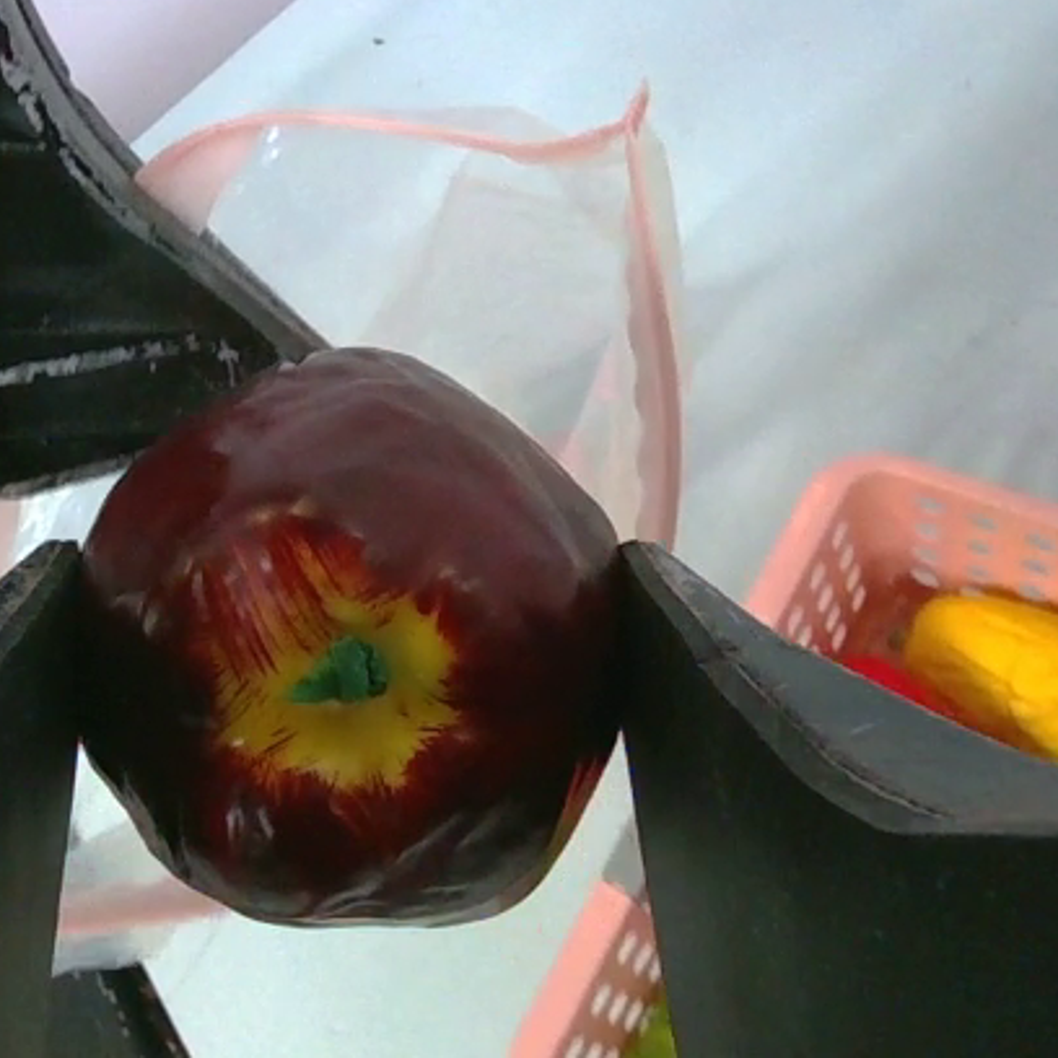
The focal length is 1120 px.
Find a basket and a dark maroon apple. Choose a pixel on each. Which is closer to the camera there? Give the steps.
Basket: at (901, 532), depth ~ 33.5 cm
Dark maroon apple: at (351, 675), depth ~ 10.5 cm
Compare the depths: 10.5 < 33.5
Answer: dark maroon apple
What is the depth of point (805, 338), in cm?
44.2
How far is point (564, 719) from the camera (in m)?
0.114
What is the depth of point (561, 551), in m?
0.120
